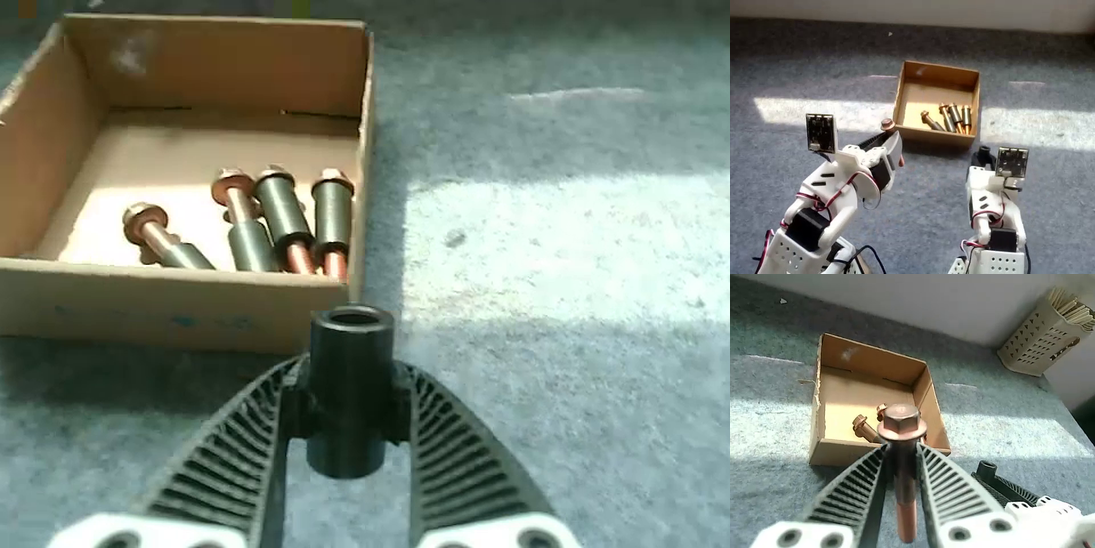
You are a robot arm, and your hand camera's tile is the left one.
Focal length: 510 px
**Question:** Where along the depth axis is the spot at pixel (x=637, y=524), counting from the camera? Give it in mm.
**Answer:** 172 mm

**Question:** How far is the spot at pixel (x=483, y=506) from the sleeve near (x=349, y=389)? Give it in mm.
**Answer:** 37 mm

**Question:** the depth at the sleeve near (x=349, y=389)? Give it in mm.
**Answer:** 106 mm

**Question:** I'd like the distance from the camera to the spot at pixel (x=41, y=150). Give it in mm.
**Answer:** 242 mm

**Question:** What's the distance between the spot at pixel (x=41, y=150) and the spot at pixel (x=637, y=524)? Give it in mm.
**Answer:** 291 mm

